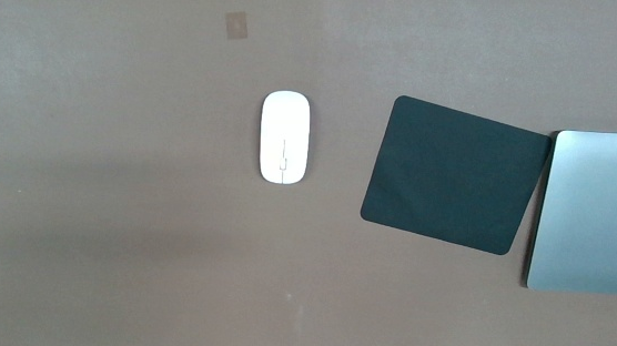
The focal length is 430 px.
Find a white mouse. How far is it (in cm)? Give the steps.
Position in the image: (285, 109)
Edge pixels: (284, 91), (284, 183)
Size in the image = 183 - 91 = 92 px
Actual size ~ 11.2 cm
Distance = focal length * actual size / size in the image = 430 * 11.2 / 92 = 52.3 cm
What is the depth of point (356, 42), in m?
0.511
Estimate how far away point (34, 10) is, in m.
0.505
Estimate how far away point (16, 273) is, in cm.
57.9
